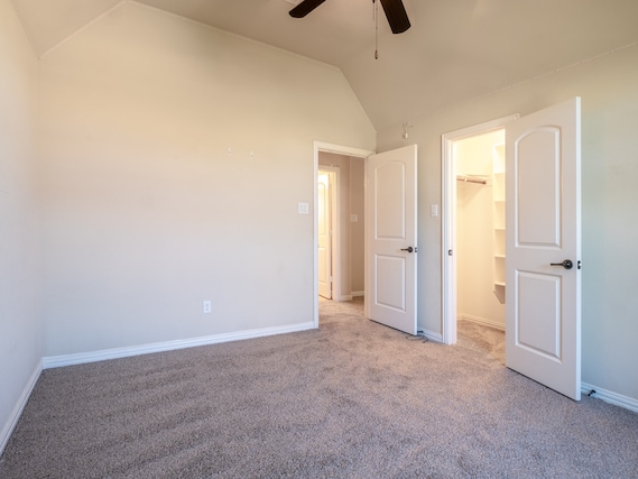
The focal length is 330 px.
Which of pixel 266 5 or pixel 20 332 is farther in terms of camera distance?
pixel 266 5

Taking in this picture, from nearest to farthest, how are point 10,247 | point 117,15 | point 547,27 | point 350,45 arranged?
point 10,247, point 547,27, point 117,15, point 350,45

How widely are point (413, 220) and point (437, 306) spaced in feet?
3.04

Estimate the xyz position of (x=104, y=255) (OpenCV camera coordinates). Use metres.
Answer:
(-1.79, 0.13, 2.73)

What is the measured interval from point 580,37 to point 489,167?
70.7 inches

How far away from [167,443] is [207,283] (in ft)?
5.32

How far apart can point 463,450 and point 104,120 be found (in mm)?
3405

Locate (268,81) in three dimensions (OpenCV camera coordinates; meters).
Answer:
(-0.53, -1.66, 3.46)

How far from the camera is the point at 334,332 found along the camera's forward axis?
3.61 metres

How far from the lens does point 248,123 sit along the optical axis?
3.35 m

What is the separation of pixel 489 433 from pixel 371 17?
321cm

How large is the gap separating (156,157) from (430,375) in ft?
9.61

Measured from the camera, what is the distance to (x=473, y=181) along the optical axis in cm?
387

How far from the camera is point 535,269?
8.13 feet

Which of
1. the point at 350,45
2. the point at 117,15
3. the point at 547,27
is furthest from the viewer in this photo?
the point at 350,45

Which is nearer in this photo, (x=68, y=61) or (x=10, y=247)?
(x=10, y=247)

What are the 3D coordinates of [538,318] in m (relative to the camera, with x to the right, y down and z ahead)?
(1.63, 0.58, 2.46)

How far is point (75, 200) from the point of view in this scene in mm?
2636

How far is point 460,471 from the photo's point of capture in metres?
1.51

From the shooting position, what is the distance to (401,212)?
3.63 m

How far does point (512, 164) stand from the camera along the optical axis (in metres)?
2.63

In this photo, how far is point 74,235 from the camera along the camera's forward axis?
8.63ft
